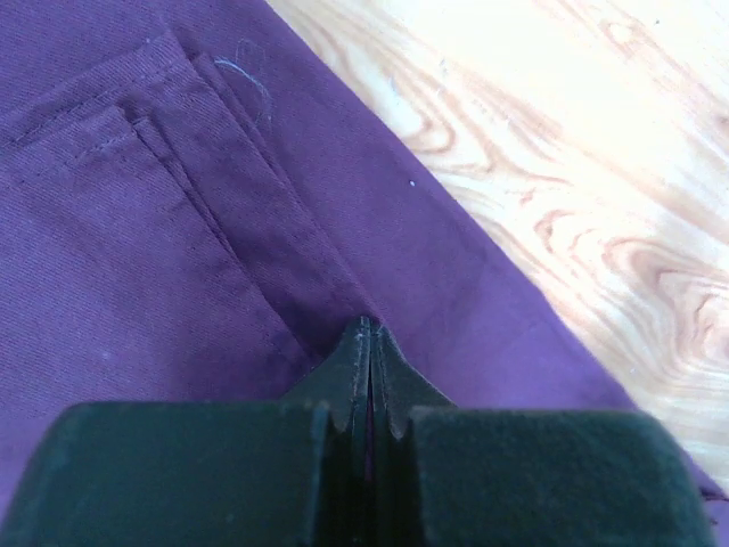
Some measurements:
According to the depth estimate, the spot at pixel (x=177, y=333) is 4.9 inches from the camera.
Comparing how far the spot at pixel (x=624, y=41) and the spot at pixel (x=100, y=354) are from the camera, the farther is the spot at pixel (x=624, y=41).
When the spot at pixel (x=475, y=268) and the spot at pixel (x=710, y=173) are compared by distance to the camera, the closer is the spot at pixel (x=475, y=268).
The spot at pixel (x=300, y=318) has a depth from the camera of 5.5 inches.
